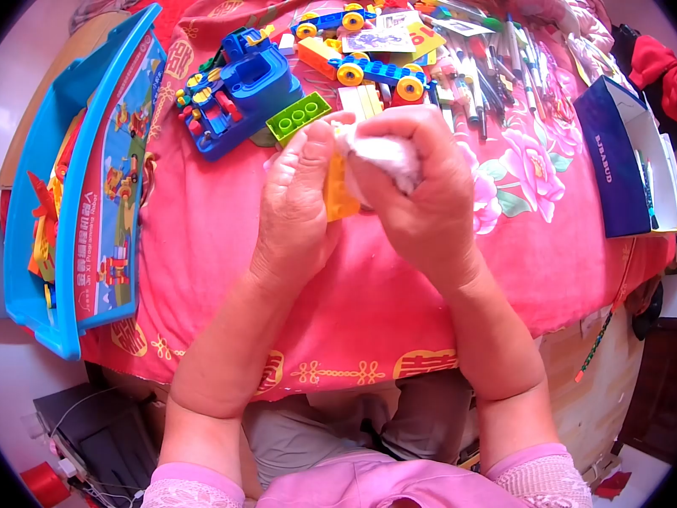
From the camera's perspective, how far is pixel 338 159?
156 millimetres

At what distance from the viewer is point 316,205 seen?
0.153m

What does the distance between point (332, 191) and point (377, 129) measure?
0.051 metres

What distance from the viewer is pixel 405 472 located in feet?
0.654

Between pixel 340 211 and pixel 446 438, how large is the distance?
0.358 meters

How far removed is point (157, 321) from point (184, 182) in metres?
0.163

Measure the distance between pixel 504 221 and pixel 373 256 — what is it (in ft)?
0.477

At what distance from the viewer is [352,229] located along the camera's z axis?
23.5 cm

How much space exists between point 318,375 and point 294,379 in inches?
1.03

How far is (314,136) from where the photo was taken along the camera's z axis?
14.3 cm

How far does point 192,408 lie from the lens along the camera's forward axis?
187 millimetres

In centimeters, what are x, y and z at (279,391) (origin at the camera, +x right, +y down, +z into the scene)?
(-6.8, 15.9, 26.4)

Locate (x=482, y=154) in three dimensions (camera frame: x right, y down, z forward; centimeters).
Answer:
(16.4, -11.2, 24.7)

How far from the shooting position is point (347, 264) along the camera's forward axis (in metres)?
0.232

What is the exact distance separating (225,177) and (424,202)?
0.692ft

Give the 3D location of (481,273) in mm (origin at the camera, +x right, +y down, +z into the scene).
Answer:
(104, 15, 169)

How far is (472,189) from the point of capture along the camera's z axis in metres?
0.128

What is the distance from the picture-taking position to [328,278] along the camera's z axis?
231 millimetres
